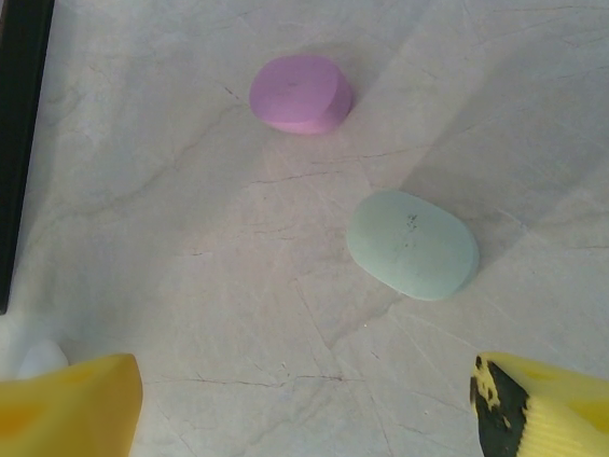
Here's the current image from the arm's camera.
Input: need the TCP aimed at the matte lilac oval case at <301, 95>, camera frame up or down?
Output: up
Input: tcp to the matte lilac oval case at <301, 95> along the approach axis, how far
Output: around 0.166 meters
